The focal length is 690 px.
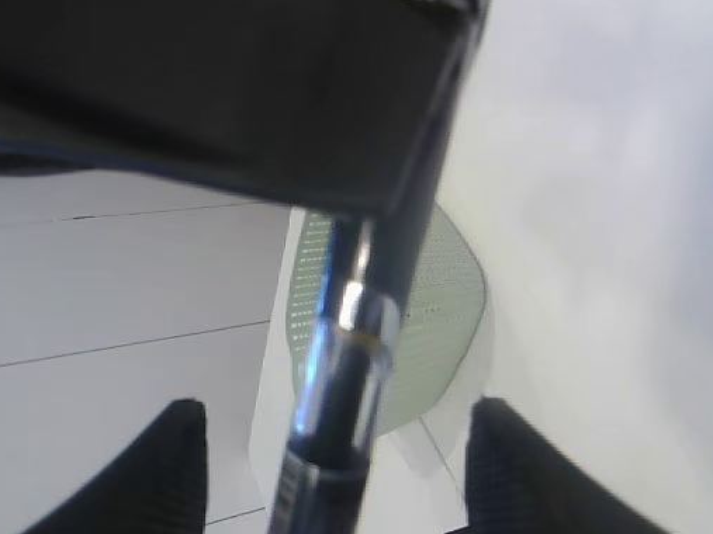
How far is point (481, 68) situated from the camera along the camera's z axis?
48.4 centimetres

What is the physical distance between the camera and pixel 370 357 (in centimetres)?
9.3

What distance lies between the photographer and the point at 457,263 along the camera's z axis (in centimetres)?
50.5

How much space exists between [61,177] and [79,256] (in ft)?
0.899

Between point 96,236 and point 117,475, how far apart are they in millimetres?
1511

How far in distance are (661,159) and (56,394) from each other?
44.23 inches

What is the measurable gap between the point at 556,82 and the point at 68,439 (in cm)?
103.4

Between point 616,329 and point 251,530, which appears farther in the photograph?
point 251,530

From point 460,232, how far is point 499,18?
155 mm

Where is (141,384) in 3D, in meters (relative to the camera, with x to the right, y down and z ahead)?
(-0.398, 0.217, 1.263)

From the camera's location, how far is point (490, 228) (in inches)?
19.68

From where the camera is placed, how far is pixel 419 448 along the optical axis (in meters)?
0.645

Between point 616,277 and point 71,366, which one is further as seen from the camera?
point 71,366

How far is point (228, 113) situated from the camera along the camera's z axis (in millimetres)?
74

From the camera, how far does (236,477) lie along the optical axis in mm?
1186

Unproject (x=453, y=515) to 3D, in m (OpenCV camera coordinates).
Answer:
(0.084, 0.215, 0.606)

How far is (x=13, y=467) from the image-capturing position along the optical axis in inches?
43.30

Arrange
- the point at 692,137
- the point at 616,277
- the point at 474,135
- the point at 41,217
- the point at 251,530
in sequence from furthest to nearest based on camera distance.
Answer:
the point at 41,217 → the point at 251,530 → the point at 474,135 → the point at 616,277 → the point at 692,137

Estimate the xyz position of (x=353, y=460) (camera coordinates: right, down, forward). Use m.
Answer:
(0.000, 0.026, 0.094)

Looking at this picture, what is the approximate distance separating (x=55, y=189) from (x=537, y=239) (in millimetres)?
1397

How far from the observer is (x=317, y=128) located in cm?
7.8

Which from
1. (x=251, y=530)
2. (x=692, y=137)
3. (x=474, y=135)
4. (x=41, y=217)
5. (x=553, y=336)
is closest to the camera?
(x=692, y=137)

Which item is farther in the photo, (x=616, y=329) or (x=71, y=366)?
(x=71, y=366)
